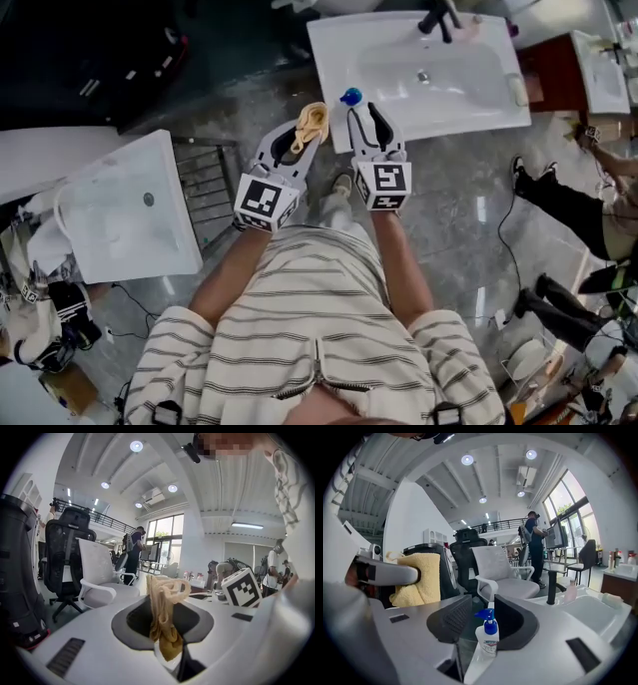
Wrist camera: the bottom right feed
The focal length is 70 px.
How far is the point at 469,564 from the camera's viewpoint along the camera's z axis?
3.208 ft

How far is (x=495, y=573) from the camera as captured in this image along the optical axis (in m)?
0.834

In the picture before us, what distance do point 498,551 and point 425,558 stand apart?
917 millimetres

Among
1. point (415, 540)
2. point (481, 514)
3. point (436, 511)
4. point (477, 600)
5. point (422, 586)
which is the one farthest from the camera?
point (481, 514)

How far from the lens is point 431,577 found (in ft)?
0.329

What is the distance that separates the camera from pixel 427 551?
0.810m

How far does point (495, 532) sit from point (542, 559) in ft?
14.824

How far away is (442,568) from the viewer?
961mm

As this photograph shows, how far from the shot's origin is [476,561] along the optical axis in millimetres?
754

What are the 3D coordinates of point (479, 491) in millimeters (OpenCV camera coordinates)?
(-117, -4802, 4301)

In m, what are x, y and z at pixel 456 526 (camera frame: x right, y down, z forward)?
(-2.133, -2.794, 6.092)

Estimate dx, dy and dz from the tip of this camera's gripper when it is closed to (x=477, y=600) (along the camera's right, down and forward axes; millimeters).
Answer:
(-47, 691, 1090)

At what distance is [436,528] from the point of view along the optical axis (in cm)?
254.0

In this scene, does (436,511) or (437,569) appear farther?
(436,511)

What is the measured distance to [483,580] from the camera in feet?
1.804

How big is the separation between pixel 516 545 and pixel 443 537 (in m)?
5.474

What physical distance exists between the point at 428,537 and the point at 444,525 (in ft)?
4.501

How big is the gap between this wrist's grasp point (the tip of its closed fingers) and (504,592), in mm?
549

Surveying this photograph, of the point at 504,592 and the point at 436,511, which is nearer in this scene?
the point at 504,592

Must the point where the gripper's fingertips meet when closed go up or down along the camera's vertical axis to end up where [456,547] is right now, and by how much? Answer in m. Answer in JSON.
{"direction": "up", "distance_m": 0.197}

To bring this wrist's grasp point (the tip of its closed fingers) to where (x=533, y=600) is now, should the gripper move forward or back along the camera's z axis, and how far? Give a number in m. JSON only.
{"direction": "forward", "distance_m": 0.223}

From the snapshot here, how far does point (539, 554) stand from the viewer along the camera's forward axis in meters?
1.232

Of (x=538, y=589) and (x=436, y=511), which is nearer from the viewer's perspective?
(x=538, y=589)

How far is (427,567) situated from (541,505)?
6.569 m

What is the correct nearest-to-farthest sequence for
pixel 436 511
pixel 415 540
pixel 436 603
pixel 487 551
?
pixel 436 603, pixel 487 551, pixel 415 540, pixel 436 511

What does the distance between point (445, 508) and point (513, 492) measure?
5329mm

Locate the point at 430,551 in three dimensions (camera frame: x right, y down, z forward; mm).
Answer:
(-633, -84, 832)
